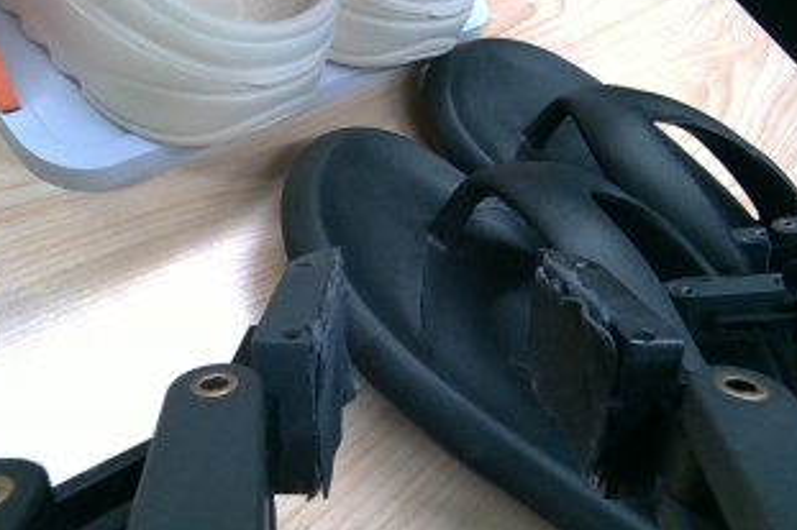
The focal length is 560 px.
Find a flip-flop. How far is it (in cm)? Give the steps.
Position in the image: (439, 277)
Endpoints: (438, 440), (613, 188)
Size in pixels = sqrt((613 - 438)^2 + (440 - 188)^2) = 307 px
Real size: about 10.8 cm
Distance from the camera = focal length * real size / size in pixels = 560 * 10.8 / 307 = 19.7 cm
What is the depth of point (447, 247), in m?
0.207
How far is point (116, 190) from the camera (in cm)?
18.9
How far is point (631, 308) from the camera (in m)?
0.081
